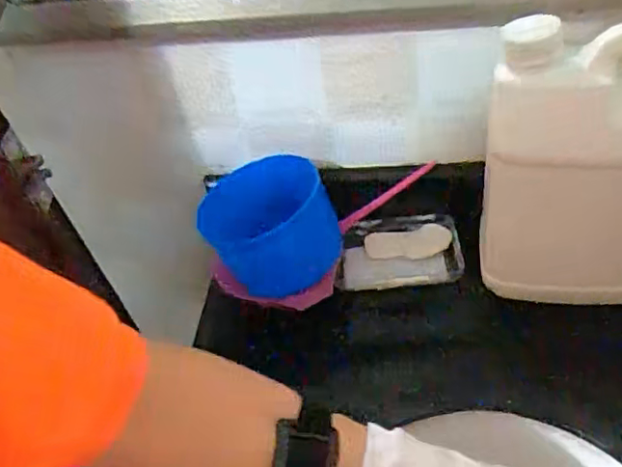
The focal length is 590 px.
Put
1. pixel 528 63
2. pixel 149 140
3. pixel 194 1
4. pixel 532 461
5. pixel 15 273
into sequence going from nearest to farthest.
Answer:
pixel 15 273 → pixel 528 63 → pixel 532 461 → pixel 194 1 → pixel 149 140

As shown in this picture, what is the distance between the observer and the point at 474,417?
0.438m

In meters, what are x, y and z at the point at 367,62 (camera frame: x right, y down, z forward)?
(0.049, -0.137, 0.480)

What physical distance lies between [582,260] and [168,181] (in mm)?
379

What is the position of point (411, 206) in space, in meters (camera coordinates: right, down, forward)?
(0.097, -0.025, 0.549)

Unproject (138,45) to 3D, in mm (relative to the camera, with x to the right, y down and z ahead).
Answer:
(-128, -143, 486)

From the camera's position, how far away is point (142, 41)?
48.2cm

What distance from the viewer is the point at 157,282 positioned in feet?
2.094

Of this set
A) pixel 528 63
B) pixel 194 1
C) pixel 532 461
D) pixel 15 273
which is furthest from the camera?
pixel 194 1

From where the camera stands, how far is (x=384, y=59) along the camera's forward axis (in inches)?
18.80

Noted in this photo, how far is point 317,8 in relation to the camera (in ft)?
1.431

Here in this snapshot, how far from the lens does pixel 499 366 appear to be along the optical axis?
1.598 ft

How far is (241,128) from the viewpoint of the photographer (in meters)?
0.534

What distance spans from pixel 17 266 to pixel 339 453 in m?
0.185

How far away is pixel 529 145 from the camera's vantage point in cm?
38.0

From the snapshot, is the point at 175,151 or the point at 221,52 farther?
the point at 175,151

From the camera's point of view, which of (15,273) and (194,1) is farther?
(194,1)

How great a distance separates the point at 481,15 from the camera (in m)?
0.431

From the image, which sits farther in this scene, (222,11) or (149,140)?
(149,140)

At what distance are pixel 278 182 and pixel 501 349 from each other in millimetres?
238

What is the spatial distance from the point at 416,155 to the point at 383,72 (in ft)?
0.268

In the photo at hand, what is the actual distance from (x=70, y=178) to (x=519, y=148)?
0.412 m

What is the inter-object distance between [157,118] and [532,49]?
0.320 metres
